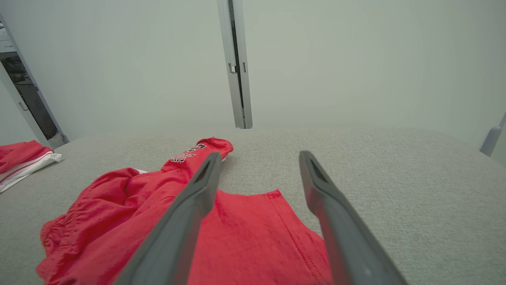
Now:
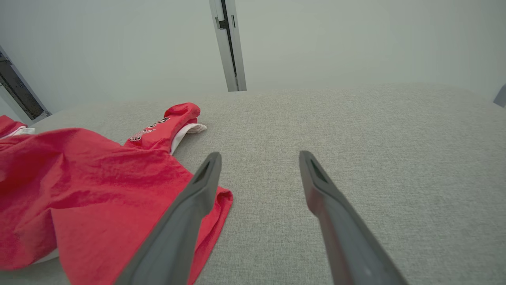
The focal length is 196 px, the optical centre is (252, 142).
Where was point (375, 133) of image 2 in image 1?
[366, 175]
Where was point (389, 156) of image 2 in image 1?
[377, 197]
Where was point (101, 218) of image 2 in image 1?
[134, 240]
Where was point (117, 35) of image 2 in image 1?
[139, 72]
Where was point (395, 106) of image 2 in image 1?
[384, 151]
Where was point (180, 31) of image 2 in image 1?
[196, 73]
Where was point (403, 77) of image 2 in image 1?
[396, 120]
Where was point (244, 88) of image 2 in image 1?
[250, 124]
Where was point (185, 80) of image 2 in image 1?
[196, 115]
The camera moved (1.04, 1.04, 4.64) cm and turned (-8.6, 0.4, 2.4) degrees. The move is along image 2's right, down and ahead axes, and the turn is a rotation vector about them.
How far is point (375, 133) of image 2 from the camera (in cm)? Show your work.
In image 1: (366, 175)
Lens distortion: small
Corrected for the turn = (366, 175) rotated by (8.6, -0.4, -2.4) degrees = (363, 141)
Parallax in x = 363 - 375 = -12 px
Pixels from centre = 363 - 252 = 111 px
Depth = (focal length · move right - pixels from centre · move ahead) / parallax = (196 · 1.04 - 111 · 4.64) / (-12) = (203.84 - 515.04) / (-12) = -311.2 / (-12) = 25.9 cm
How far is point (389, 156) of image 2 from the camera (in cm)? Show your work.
In image 1: (377, 197)
Lens distortion: small
Corrected for the turn = (377, 197) rotated by (8.6, -0.4, -2.4) degrees = (373, 161)
Parallax in x = 373 - 389 = -16 px
Pixels from centre = 373 - 252 = 121 px
Depth = (focal length · move right - pixels from centre · move ahead) / parallax = (196 · 1.04 - 121 · 4.64) / (-16) = (203.84 - 561.44) / (-16) = -357.6 / (-16) = 22.4 cm
